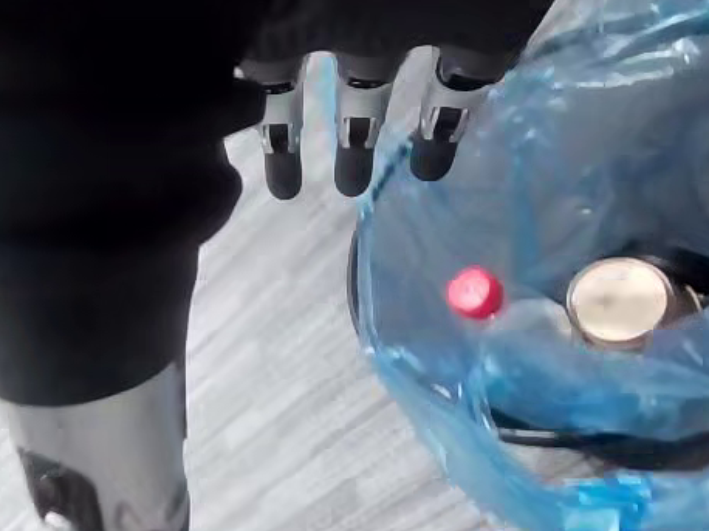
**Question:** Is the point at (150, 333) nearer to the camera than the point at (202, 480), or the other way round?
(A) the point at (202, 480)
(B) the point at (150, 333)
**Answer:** (B)

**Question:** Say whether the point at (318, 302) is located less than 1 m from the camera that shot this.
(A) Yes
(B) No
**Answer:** (A)

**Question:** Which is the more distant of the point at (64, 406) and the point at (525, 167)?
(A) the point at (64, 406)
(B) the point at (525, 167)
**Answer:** (B)

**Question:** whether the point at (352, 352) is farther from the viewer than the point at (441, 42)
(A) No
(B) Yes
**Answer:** (B)

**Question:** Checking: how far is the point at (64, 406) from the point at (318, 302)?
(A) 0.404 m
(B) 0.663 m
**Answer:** (B)

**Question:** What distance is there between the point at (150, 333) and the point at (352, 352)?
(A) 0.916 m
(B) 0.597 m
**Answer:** (B)

